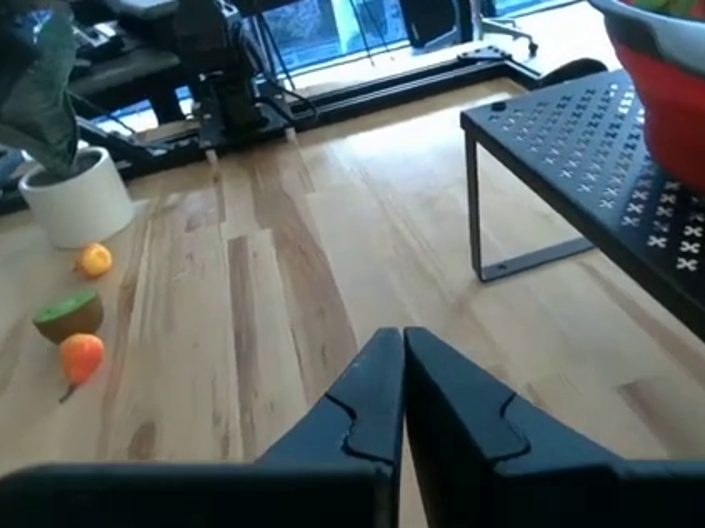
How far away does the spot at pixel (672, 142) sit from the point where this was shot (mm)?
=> 208 mm or so.
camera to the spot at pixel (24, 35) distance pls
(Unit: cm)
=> It's roughly 32.2 cm from the lens.
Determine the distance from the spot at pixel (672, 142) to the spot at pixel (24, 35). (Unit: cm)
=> Approximately 35.4 cm.
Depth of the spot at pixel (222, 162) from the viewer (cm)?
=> I'd estimate 69.8 cm.
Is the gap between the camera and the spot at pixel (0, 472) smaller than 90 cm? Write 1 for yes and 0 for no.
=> 1
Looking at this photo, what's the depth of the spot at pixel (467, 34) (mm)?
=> Estimated at 2680 mm.
